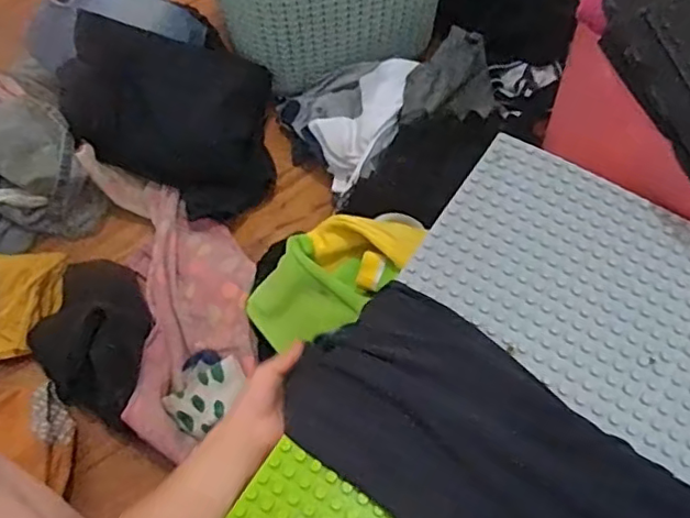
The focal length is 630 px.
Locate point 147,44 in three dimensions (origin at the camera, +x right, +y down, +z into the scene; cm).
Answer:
(-30.1, -32.4, 98.6)

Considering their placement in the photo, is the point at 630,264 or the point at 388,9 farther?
the point at 388,9

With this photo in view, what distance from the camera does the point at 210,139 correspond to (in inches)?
39.43

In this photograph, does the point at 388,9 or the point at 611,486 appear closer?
the point at 611,486

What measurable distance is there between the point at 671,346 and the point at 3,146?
2.876 ft

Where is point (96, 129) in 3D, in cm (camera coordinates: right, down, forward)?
(-37.5, -19.3, 96.8)

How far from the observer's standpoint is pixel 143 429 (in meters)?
0.778

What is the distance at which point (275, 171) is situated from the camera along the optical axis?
1033mm

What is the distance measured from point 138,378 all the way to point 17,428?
16.6 cm

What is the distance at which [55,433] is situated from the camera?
2.620 feet

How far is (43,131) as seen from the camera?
92.7cm

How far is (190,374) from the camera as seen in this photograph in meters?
0.822

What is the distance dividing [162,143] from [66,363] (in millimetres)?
364

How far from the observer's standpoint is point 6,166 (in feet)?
2.969

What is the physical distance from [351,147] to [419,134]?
0.108 m

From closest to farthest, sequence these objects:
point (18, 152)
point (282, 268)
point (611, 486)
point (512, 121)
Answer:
point (611, 486)
point (282, 268)
point (18, 152)
point (512, 121)

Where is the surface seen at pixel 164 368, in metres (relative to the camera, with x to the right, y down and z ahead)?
(-0.238, 0.145, 0.827)

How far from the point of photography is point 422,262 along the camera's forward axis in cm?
62.5

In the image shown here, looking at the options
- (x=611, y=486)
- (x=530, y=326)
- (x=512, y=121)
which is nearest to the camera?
(x=611, y=486)

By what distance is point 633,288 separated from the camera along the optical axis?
604 millimetres

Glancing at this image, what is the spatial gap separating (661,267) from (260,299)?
45.4 cm

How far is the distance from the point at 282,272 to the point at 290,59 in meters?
0.389

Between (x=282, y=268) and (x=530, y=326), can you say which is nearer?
(x=530, y=326)
